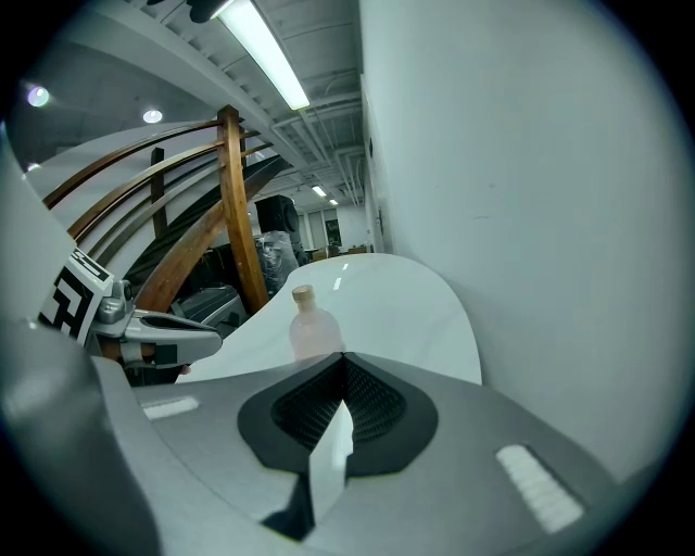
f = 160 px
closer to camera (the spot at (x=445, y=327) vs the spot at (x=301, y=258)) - the spot at (x=445, y=327)
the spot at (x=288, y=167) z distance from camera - 245.3 cm
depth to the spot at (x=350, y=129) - 176.0 cm
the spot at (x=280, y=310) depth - 42.1 cm
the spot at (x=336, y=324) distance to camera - 22.9 cm
